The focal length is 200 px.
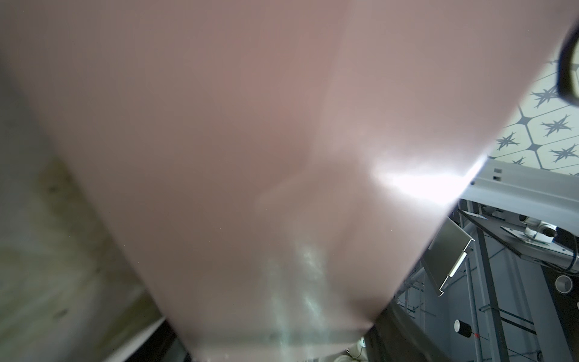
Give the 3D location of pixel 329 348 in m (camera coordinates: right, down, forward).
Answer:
(0.019, 0.070, 0.089)

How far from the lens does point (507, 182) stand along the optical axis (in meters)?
0.30

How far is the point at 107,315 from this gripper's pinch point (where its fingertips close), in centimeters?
6.5

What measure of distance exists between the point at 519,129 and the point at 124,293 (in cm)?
58.6

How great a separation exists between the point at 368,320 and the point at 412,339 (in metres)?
0.02

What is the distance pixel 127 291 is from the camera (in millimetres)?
59

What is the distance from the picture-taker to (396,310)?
7.9cm

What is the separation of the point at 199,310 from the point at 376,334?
0.230ft

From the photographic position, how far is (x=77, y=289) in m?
0.05

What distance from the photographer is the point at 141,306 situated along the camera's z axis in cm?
6.5

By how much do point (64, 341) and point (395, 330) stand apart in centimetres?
9.7

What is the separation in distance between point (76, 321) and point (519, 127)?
597 millimetres

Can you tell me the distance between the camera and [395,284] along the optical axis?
71mm

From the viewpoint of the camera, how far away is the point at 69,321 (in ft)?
0.15

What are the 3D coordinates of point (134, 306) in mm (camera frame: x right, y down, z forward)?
(-47, 37, 62)

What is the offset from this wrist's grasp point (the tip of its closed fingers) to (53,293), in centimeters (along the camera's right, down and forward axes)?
(-4.9, -2.7, -5.3)

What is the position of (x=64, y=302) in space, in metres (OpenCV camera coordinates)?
(-0.049, 0.026, 0.045)

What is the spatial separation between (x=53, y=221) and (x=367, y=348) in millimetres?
105

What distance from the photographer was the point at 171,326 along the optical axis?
0.237ft

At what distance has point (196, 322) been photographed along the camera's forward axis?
0.230ft
